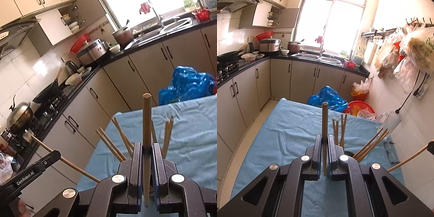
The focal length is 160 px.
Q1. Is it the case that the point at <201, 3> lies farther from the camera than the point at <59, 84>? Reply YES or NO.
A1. NO

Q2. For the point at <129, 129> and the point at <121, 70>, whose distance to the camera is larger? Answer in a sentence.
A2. As for the point at <129, 129> and the point at <121, 70>, the farther away is the point at <121, 70>.

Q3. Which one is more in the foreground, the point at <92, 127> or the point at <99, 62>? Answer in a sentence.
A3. Of the point at <92, 127> and the point at <99, 62>, the shallower in depth is the point at <92, 127>.

